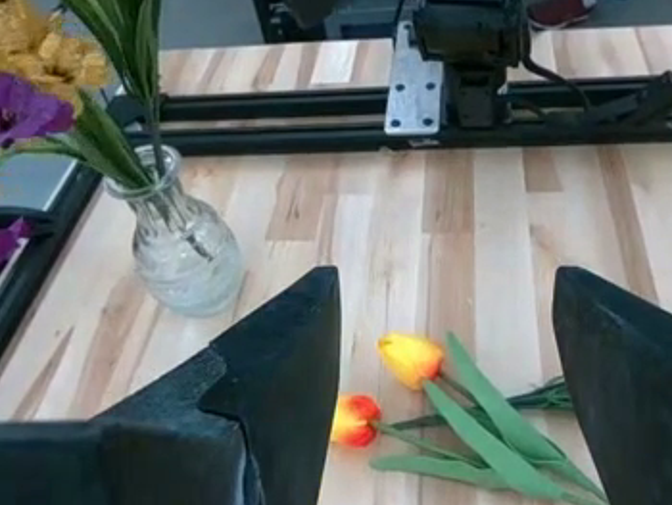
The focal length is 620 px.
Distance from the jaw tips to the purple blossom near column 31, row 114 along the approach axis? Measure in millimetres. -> ~102 millimetres.
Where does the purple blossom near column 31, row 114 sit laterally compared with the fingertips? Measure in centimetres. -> Left 13 centimetres.
